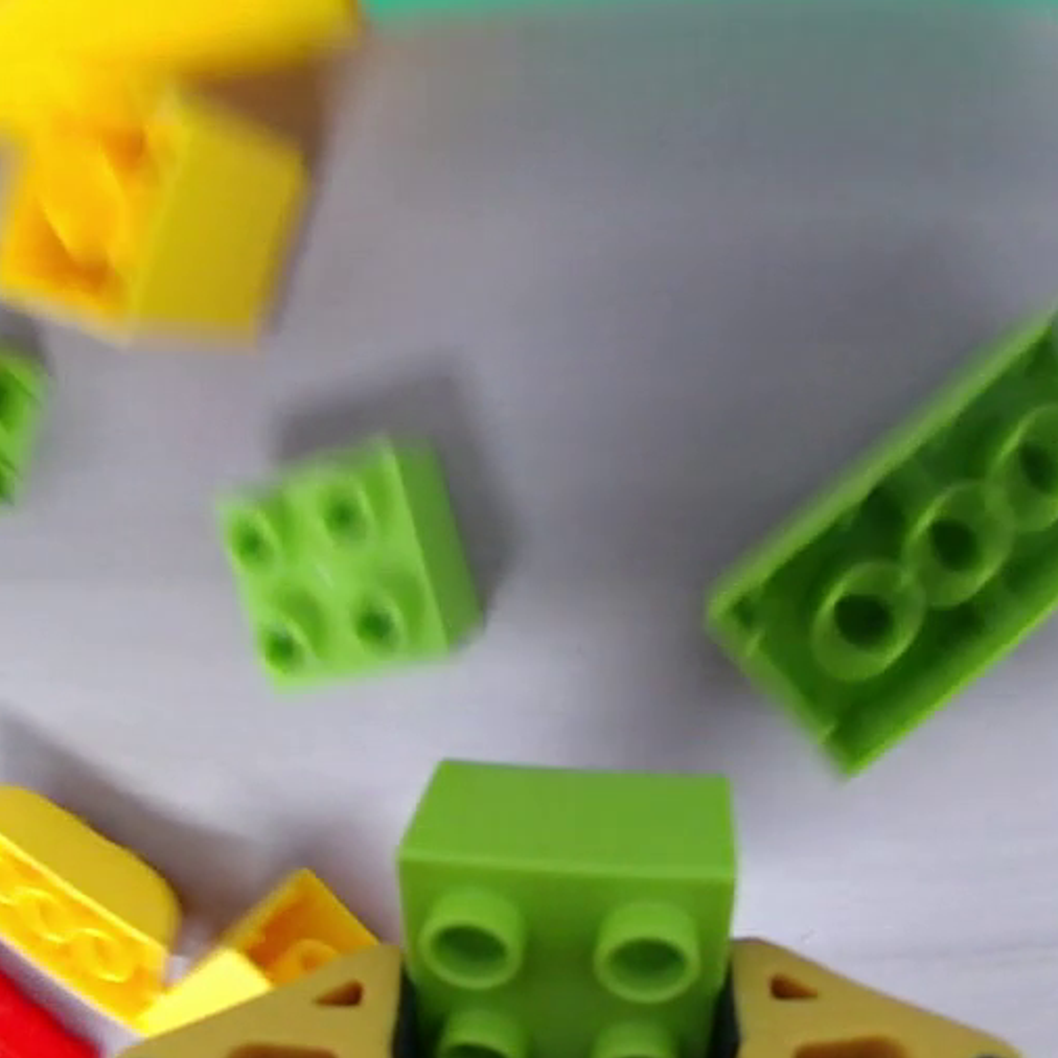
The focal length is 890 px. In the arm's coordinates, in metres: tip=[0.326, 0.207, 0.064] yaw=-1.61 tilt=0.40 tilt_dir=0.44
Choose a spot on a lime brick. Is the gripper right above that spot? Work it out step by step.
Lime brick: pixel (569, 893)
Spot straight below the gripper: (599, 988)
Error right in the image ≈ 0.000 m
Error up in the image ≈ 0.021 m
Image right, in the arm's axes = (cos(yaw), sin(yaw)) = (cos(-1.61), sin(-1.61)) = (-0.039, -0.999)
Image up, in the arm's axes = (-sin(yaw), cos(yaw)) = (0.999, -0.039)
Move = error right × image right + error up × image up = 0.000 × (-0.039, -0.999) + 0.021 × (0.999, -0.039) = (0.021, -0.001) m
Target = tip + move = (0.326, 0.207) + (0.021, -0.001) = (0.347, 0.206) m
Length of the move = √(0.021² + (-0.001)²) = 0.021 m
Lined up (within 0.02 m)? 0.021 ≥ 0.02, so no
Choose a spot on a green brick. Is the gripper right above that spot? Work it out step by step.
Green brick: pixel (975, 519)
Spot straight below the gripper: (599, 988)
Error right in the image ≈ 0.044 m
Error up in the image ≈ 0.050 m
Image right, in the arm's axes = (cos(yaw), sin(yaw)) = (cos(-1.61), sin(-1.61)) = (-0.039, -0.999)
Image up, in the arm's axes = (-sin(yaw), cos(yaw)) = (0.999, -0.039)
Move = error right × image right + error up × image up = 0.044 × (-0.039, -0.999) + 0.050 × (0.999, -0.039) = (0.048, -0.046) m
Target = tip + move = (0.326, 0.207) + (0.048, -0.046) = (0.374, 0.161) m
Length of the move = √(0.048² + (-0.046)²) = 0.066 m
Lined up (within 0.02 m)? 0.066 ≥ 0.02, so no
